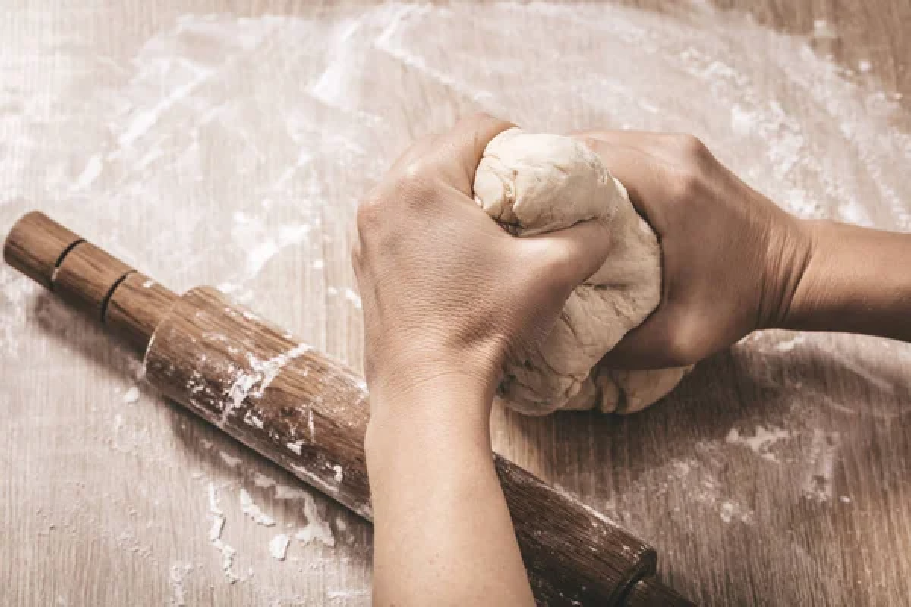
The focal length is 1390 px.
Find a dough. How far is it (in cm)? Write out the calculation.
Position in the image: (595, 305)
Endpoints: (541, 135), (611, 412)
Apparent span = √((611 − 541)² + (412 − 135)²) = 286 px
True span ≈ 13.5 cm
Distance = focal length × true span / apparent span = 1390 × 13.5 / 286 = 65.6 cm
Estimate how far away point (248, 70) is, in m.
0.841
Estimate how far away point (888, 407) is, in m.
0.740
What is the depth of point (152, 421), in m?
0.744
